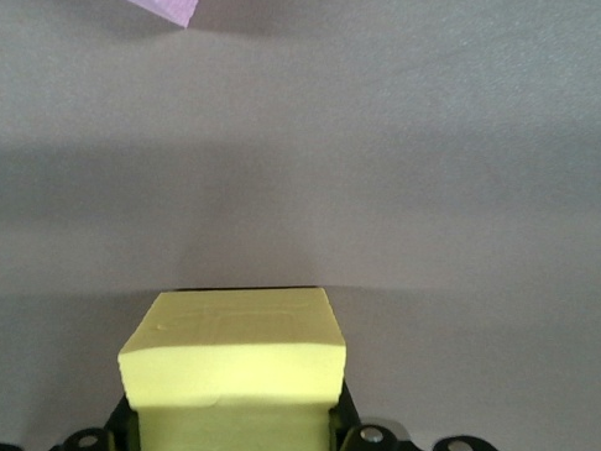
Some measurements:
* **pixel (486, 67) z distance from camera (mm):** 172
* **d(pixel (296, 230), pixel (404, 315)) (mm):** 55
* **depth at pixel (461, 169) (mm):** 180
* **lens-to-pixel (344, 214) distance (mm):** 182
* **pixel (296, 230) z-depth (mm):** 183
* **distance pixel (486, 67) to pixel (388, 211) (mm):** 62
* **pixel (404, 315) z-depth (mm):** 191
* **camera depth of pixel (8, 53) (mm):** 166
